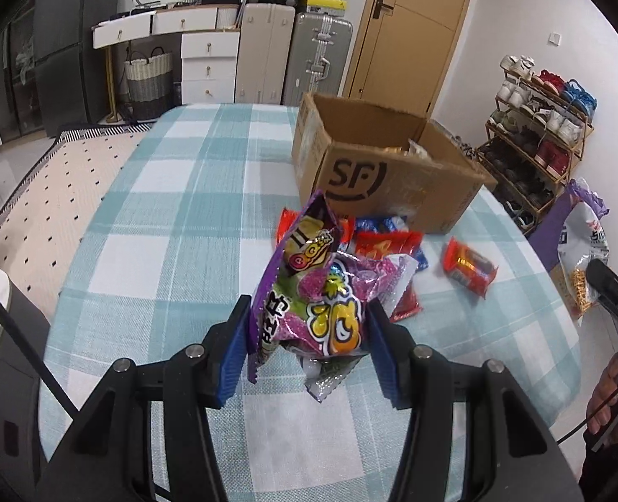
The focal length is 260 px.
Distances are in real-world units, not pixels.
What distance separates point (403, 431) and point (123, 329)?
0.789 feet

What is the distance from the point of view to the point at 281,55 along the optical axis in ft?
3.934

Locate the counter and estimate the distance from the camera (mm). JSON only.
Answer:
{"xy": [157, 206], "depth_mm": 260}

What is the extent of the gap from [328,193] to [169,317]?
185mm

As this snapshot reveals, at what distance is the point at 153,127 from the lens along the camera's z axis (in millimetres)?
384

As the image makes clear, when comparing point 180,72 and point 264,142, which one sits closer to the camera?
point 264,142

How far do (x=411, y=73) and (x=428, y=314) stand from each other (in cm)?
238.5

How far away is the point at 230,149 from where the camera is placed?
36.6 centimetres

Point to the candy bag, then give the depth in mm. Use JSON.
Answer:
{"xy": [312, 298], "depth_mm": 100}

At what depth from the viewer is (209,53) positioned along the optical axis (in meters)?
1.096

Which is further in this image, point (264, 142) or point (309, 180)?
point (264, 142)

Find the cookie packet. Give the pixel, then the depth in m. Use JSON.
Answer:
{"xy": [469, 267], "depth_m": 0.258}

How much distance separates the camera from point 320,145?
22.8cm

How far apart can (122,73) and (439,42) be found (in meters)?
2.625

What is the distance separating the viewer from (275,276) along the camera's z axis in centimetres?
10.1

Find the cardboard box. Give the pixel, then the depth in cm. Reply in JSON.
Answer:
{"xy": [383, 181], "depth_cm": 24.2}

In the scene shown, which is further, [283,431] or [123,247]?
[123,247]

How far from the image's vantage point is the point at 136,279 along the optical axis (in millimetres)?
198

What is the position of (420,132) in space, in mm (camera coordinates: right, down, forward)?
(179, -186, 352)

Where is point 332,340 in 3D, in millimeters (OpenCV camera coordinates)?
(9, 34, 95)

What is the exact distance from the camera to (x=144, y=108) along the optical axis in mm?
1239
